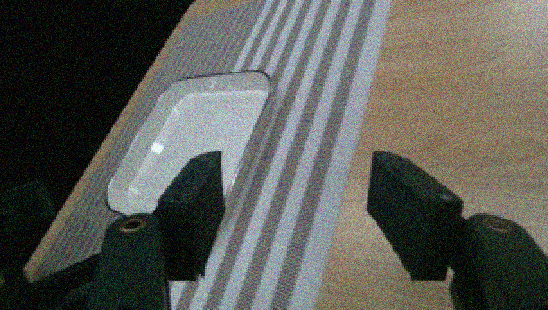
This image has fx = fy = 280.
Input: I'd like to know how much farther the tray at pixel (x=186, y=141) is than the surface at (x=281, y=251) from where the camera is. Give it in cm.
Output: Roughly 10.2 cm
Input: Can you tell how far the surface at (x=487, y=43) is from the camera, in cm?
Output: Roughly 17.4 cm
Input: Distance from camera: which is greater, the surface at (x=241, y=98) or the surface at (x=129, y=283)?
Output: The surface at (x=241, y=98)
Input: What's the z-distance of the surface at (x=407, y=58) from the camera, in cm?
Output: Roughly 19.7 cm
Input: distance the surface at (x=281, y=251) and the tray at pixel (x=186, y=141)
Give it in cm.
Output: Roughly 15.3 cm
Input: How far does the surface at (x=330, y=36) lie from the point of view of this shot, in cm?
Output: Roughly 24.9 cm
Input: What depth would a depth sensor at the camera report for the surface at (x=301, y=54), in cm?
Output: Roughly 25.5 cm
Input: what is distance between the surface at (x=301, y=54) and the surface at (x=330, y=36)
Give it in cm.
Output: Roughly 2.9 cm
